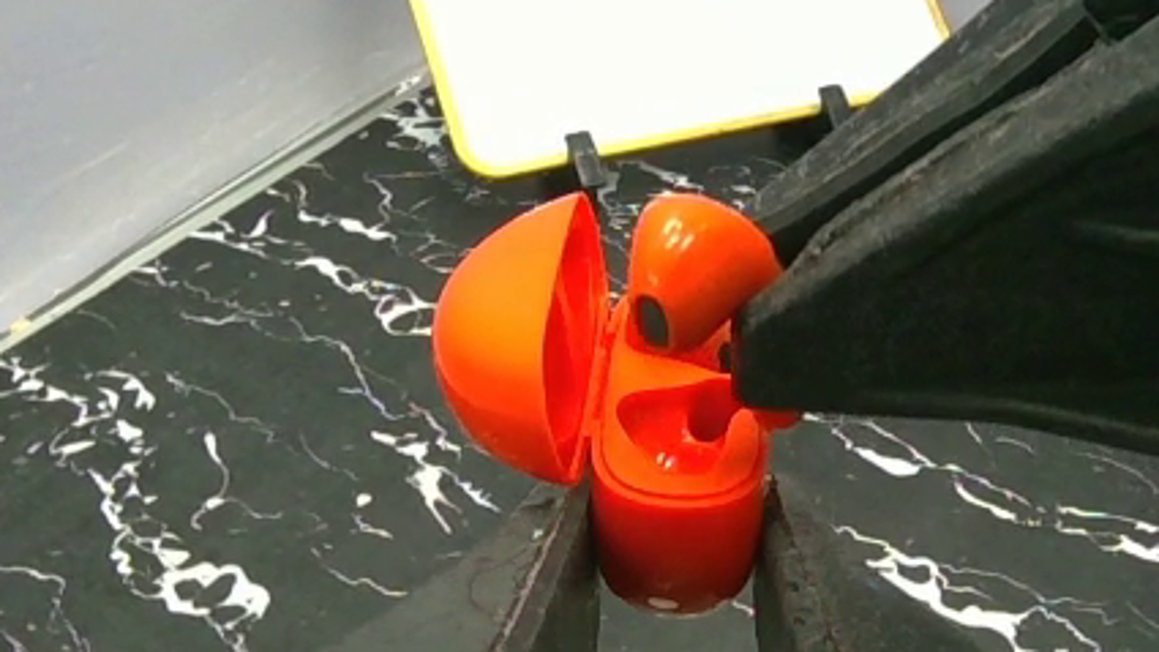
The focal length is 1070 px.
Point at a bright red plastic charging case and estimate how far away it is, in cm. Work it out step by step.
Pixel: (549, 372)
Endpoints: (446, 391), (743, 408)
Apparent size = √((743 - 446)² + (408 - 391)²) = 297 px
True size ≈ 3.4 cm
Depth = focal length · true size / apparent size = 1070 · 3.4 / 297 = 12.2 cm
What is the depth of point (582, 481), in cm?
12.9
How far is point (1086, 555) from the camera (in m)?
0.406
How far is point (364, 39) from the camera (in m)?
0.653
